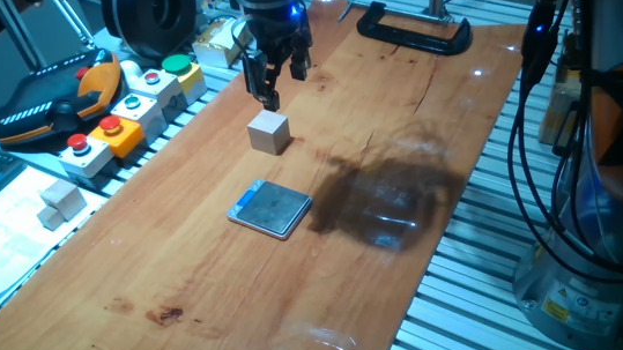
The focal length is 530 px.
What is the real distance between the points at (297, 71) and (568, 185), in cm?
45.0
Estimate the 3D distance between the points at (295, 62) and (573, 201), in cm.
46.9
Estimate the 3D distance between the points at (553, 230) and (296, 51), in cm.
45.4
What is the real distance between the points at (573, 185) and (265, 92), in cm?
44.6
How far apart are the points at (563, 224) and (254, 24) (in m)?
0.494
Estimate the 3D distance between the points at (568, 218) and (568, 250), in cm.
4.1
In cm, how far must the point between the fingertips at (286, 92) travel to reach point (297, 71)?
4.5
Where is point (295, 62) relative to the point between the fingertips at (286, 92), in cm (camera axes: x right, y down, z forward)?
1.4, -4.9, 0.5
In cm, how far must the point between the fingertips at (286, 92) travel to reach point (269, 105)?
5.7
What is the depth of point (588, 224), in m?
0.677
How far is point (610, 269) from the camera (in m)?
0.667
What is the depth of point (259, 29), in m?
0.727
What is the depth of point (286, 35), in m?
0.735
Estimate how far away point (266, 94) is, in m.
0.783
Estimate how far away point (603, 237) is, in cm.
66.6
